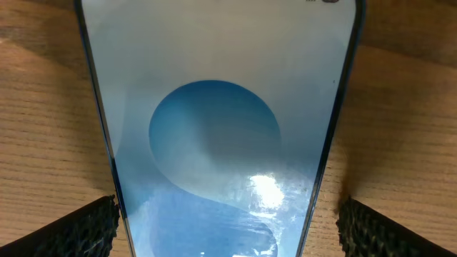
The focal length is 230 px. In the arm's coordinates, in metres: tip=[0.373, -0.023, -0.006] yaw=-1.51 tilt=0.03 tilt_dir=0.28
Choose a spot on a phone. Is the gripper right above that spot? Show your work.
Phone: pixel (219, 72)
Where the gripper would land: (228, 210)
Offset right in the picture: about -0.003 m
Offset up in the picture: about 0.057 m
Picture right, in the arm's axes = (cos(yaw), sin(yaw)) = (cos(-1.51), sin(-1.51)) = (0.061, -0.998)
Picture up, in the arm's axes = (-sin(yaw), cos(yaw)) = (0.998, 0.061)
Move = offset right * picture right + offset up * picture up = -0.003 * (0.061, -0.998) + 0.057 * (0.998, 0.061) = (0.057, 0.006) m
Target = tip + move = (0.373, -0.023) + (0.057, 0.006) = (0.430, -0.017) m
Distance to move = sqrt(0.057^2 + 0.006^2) = 0.057 m
Lined up (within 0.02 m)? 0.057 >= 0.02, so no
